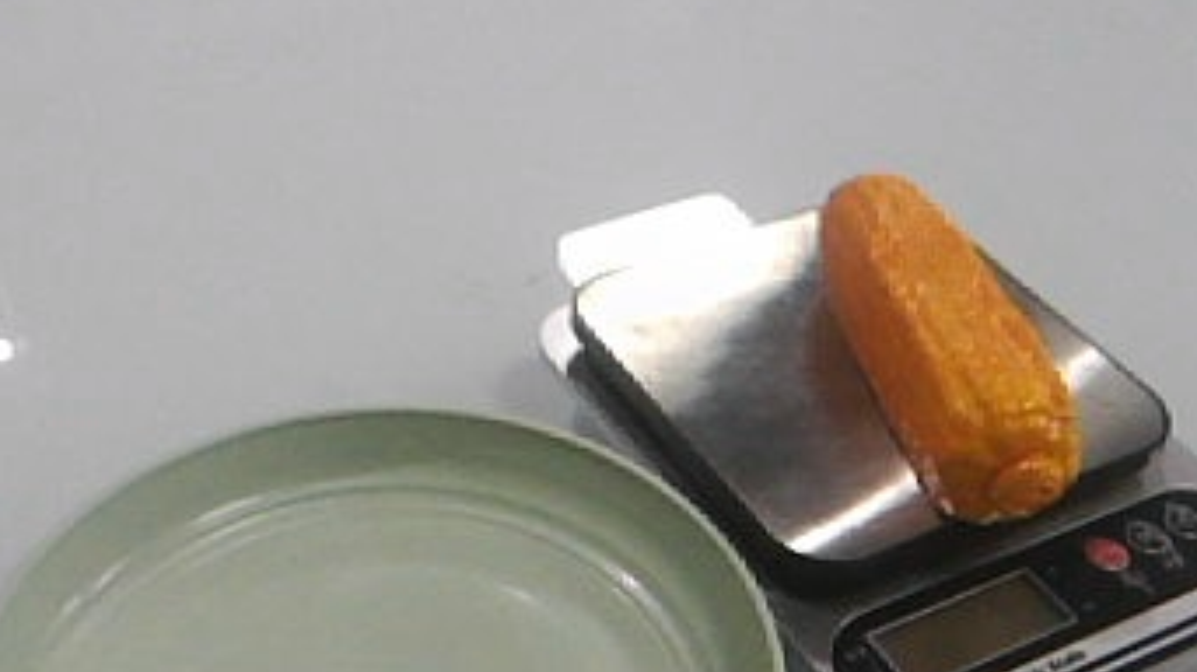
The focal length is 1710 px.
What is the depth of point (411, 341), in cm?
56.8
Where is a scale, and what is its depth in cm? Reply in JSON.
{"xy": [967, 642], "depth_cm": 44.1}
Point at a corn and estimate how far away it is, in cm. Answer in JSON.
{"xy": [967, 383], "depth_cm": 43.7}
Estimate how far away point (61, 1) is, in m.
0.738
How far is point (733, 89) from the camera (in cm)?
70.6
